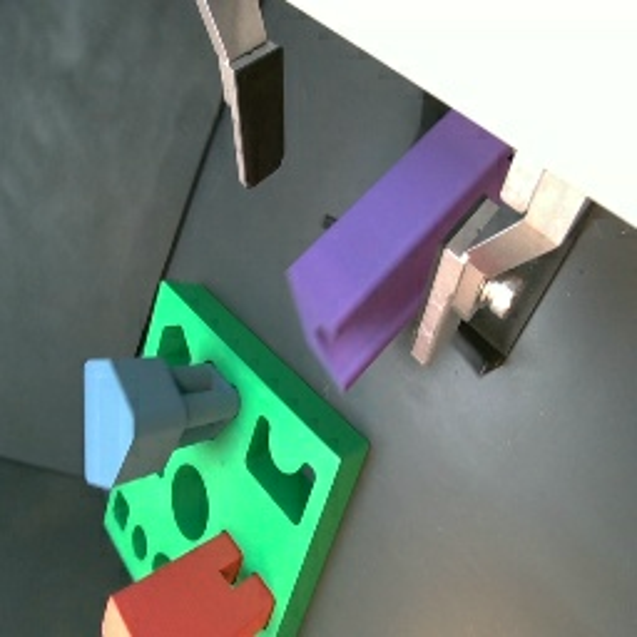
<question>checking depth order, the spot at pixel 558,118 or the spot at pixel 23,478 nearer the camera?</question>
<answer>The spot at pixel 558,118.</answer>
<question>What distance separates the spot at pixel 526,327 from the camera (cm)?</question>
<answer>Approx. 25.2 cm.</answer>
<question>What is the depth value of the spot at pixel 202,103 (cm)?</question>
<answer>Approx. 40.0 cm.</answer>
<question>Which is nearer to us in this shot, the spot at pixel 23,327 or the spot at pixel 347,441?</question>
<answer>The spot at pixel 347,441.</answer>
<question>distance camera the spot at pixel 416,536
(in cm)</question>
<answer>Approx. 29.2 cm.</answer>
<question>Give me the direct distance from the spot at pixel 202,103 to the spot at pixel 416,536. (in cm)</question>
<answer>Approx. 36.4 cm.</answer>
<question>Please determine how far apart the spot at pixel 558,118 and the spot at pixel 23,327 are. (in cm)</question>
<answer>Approx. 54.0 cm.</answer>
